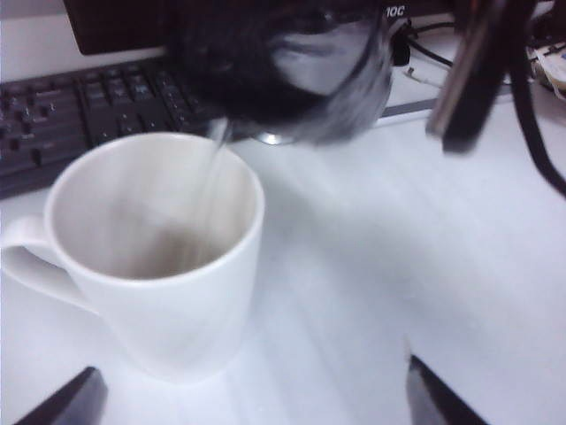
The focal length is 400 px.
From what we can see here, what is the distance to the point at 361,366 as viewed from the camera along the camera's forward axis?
249 millimetres

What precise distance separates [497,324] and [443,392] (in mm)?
227

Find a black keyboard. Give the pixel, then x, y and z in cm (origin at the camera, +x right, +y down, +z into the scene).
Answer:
[88,106], at (-16.9, -9.0, 33.9)

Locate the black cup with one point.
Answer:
(283,66)

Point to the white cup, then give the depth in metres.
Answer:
[159,266], 0.235 metres

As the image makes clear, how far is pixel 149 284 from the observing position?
0.139 metres

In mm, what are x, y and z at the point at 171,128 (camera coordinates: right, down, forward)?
(-98, -69, 330)

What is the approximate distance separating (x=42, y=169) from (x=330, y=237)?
0.219m

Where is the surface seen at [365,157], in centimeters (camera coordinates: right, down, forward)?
(7.1, -5.3, 37.7)

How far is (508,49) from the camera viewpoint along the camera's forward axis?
0.120 meters

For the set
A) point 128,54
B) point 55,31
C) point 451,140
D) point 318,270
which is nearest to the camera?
point 451,140

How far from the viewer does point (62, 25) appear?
0.358m

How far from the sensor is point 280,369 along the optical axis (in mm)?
244

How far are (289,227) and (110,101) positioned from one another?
0.621ft

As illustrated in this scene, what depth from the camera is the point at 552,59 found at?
51.8 centimetres

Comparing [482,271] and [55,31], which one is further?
[55,31]

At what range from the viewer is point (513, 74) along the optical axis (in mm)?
123

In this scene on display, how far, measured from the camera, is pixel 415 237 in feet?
1.047

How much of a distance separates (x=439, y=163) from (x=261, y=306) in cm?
22.5

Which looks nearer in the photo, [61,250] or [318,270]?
[61,250]
